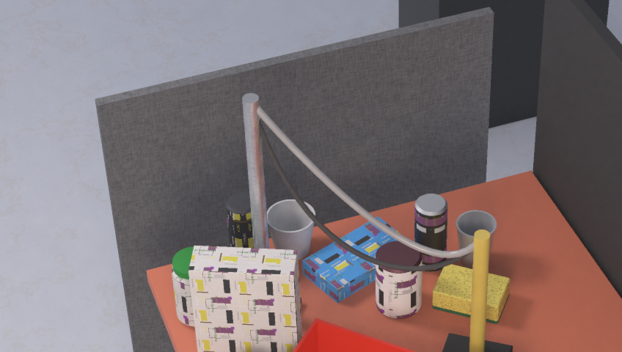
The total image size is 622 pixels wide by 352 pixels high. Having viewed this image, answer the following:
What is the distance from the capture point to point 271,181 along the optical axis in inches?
117.13

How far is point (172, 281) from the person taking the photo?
8.858 feet

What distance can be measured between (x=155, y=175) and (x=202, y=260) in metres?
0.466

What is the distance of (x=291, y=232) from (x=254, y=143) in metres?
0.319

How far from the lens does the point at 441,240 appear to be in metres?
2.652

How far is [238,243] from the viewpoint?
2672 millimetres

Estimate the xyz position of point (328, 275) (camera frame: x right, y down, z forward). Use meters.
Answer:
(0.029, 0.162, 2.651)

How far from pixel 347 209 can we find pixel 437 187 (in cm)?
18.4

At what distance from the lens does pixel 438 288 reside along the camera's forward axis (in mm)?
2610

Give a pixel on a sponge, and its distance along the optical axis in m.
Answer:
(459, 292), 2.601 m

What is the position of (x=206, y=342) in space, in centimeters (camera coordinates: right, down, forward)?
(-16.2, 25.7, 252.3)

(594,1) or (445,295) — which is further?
(594,1)

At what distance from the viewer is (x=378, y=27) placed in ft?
14.862

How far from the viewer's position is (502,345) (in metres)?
2.546

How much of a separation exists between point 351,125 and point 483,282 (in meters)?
0.612

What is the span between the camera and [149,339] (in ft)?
10.239

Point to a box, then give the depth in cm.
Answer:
(344, 265), 266.7 cm

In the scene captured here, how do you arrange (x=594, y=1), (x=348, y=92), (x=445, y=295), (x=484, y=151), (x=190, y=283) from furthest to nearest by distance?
(x=594, y=1) > (x=484, y=151) > (x=348, y=92) > (x=445, y=295) > (x=190, y=283)

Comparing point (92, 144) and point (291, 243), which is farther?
point (92, 144)
